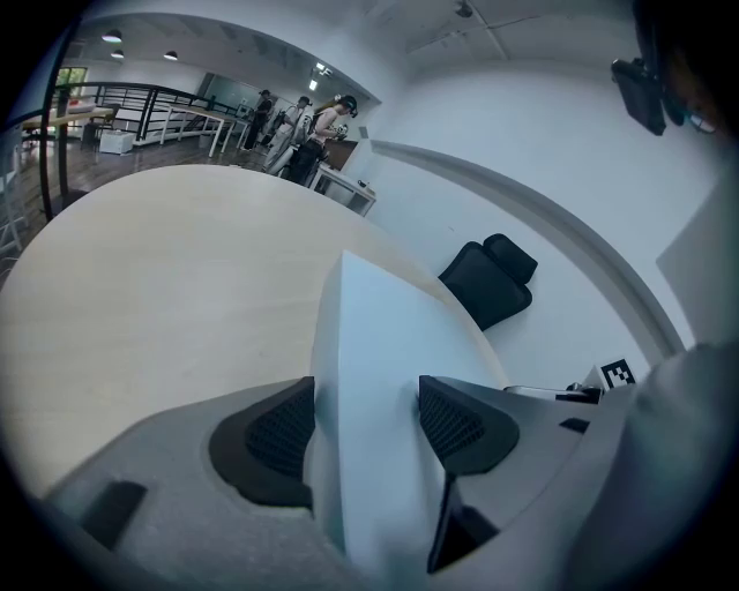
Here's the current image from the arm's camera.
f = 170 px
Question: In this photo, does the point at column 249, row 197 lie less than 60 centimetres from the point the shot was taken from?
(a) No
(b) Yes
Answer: b

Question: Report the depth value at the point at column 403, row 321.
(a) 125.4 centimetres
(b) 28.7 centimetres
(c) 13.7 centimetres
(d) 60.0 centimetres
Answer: c

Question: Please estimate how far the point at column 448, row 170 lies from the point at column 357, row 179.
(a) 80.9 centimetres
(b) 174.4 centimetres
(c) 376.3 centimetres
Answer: b

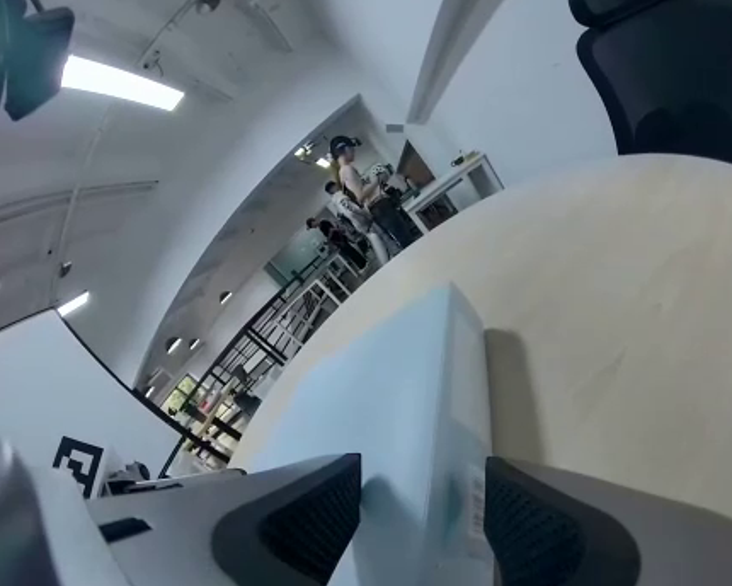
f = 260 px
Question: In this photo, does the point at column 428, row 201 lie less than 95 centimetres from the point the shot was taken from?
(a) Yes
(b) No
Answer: b

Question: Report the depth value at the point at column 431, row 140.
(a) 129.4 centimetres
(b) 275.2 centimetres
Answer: b

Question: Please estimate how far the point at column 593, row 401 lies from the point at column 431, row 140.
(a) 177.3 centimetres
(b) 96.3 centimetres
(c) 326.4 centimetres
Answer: c

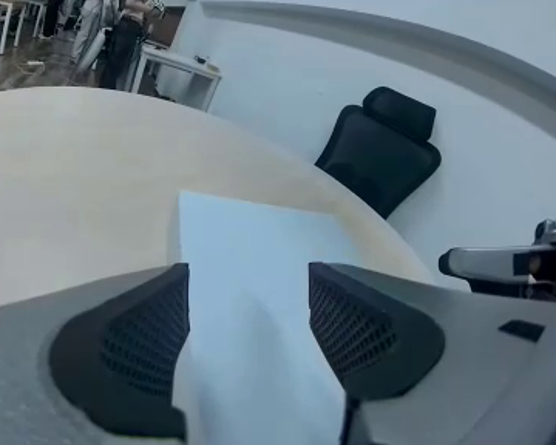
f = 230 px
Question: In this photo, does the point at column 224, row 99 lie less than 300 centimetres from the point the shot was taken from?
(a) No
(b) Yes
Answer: b

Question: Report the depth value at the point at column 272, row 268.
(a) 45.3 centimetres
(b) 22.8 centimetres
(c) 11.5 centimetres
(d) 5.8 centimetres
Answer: b

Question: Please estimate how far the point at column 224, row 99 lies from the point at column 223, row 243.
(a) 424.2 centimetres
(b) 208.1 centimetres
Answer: b

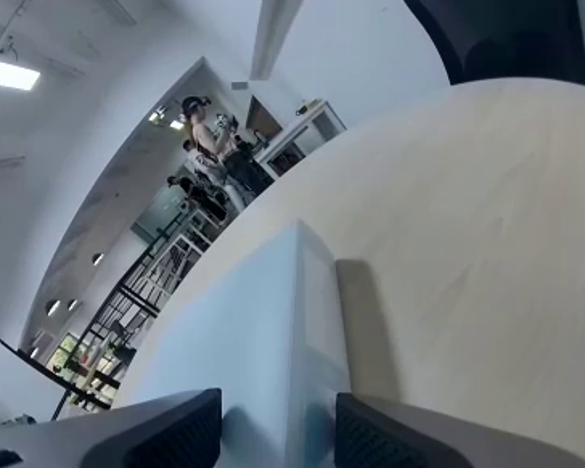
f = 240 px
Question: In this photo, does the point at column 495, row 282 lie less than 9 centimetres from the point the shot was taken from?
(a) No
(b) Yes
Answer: a

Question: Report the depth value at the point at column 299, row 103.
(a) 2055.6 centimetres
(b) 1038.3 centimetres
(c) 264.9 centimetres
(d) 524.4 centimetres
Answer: c

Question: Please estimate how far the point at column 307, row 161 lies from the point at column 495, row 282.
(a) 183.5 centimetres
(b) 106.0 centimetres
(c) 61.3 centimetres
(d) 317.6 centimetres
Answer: c

